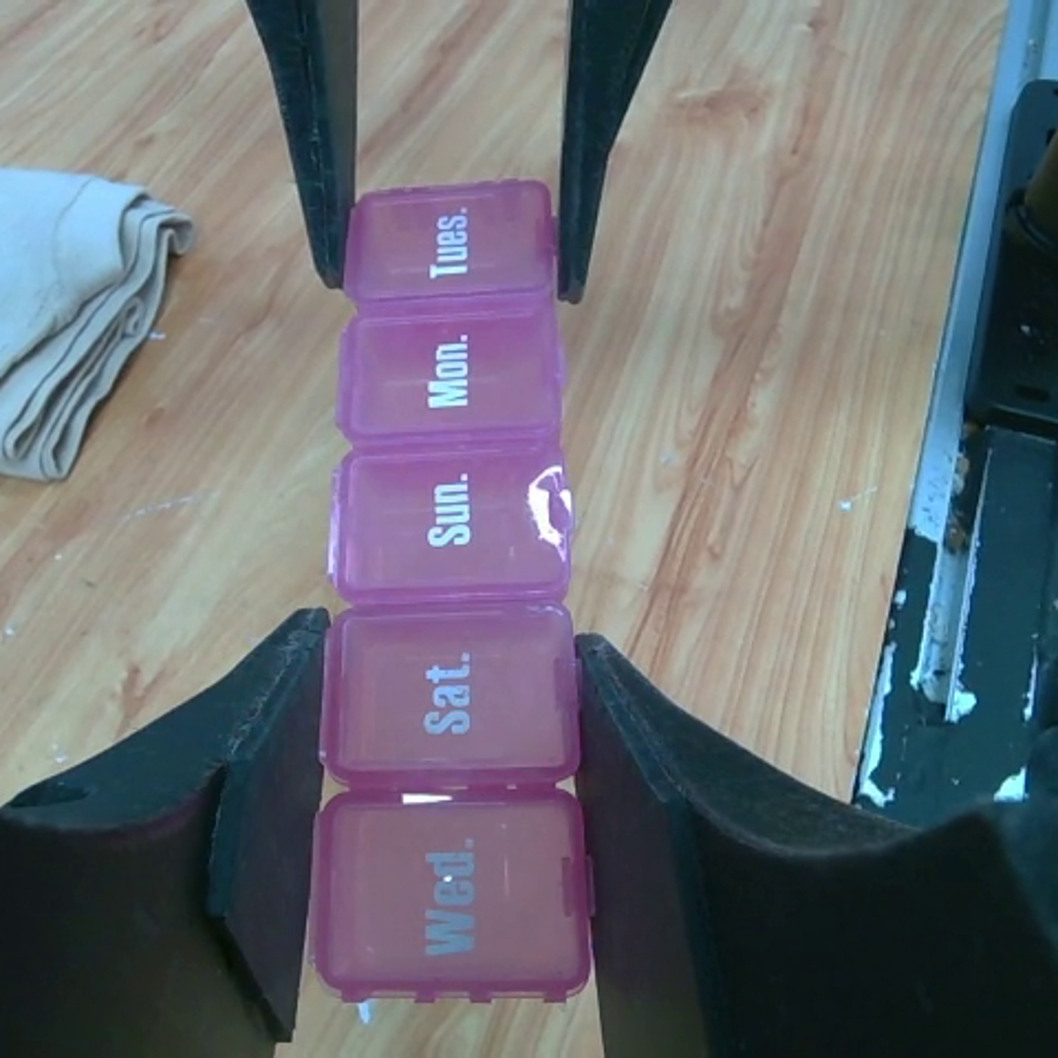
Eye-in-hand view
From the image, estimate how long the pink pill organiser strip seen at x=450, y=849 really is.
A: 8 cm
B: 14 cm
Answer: B
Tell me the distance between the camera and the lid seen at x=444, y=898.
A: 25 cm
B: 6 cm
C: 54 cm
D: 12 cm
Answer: D
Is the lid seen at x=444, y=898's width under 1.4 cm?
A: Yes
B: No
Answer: B
